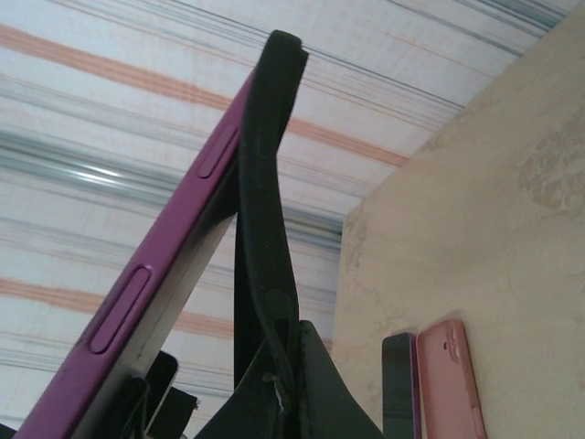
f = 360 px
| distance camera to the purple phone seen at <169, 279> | 84 mm |
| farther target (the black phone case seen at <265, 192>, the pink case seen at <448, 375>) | The pink case |
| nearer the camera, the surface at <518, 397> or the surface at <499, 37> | The surface at <518, 397> |
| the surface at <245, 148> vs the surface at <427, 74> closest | The surface at <245, 148> |
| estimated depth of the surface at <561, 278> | 281 mm |
